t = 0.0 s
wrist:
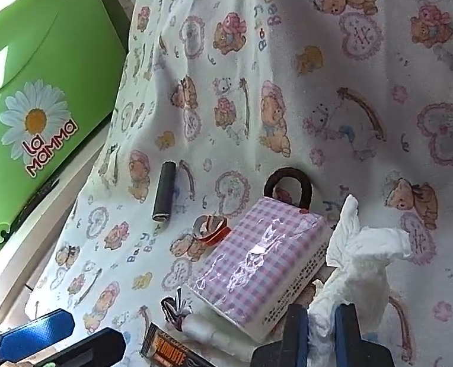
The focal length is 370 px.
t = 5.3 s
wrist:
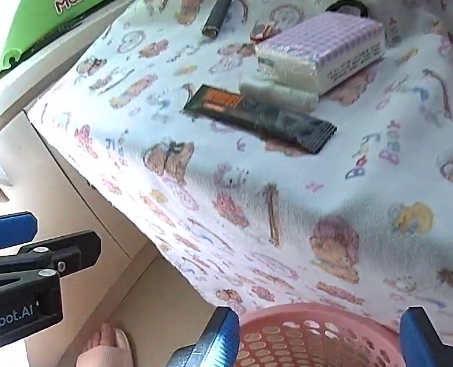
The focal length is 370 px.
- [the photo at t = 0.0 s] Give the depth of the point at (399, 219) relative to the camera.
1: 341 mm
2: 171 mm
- 2
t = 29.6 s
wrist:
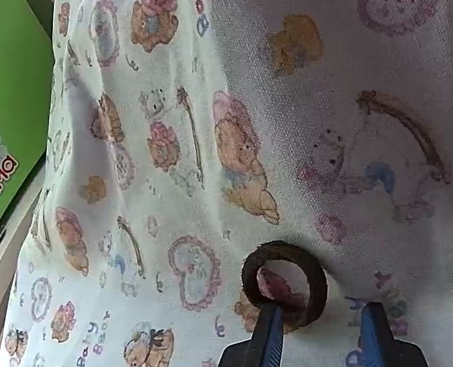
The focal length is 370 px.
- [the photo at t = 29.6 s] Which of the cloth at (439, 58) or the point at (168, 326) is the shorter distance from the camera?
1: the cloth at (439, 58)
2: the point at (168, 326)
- 1
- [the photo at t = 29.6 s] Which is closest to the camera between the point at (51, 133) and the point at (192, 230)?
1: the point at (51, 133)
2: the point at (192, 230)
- 2
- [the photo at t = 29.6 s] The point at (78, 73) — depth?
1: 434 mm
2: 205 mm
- 2
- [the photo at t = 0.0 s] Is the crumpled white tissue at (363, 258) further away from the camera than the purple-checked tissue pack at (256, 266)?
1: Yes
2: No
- 2
